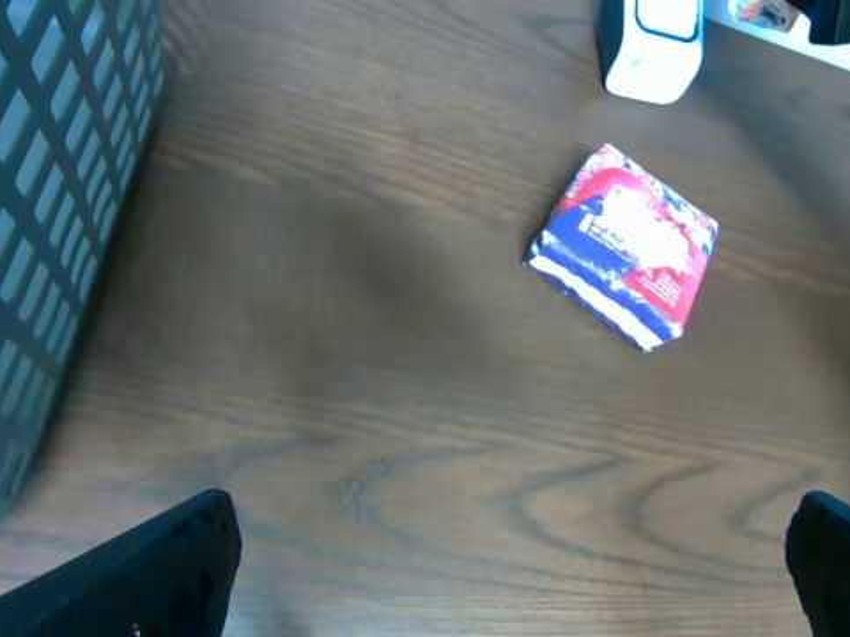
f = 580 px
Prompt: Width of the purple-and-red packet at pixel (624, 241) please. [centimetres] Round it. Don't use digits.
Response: Fourteen centimetres.

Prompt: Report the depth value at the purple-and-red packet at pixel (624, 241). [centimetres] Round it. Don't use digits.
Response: Forty-six centimetres.

